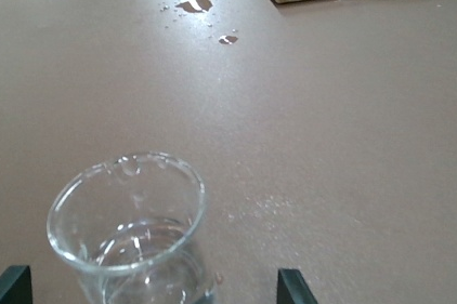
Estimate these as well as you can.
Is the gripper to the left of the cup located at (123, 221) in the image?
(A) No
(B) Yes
A

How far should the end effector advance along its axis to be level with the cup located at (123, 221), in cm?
0.9 cm

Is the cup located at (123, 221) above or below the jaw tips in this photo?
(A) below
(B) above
B

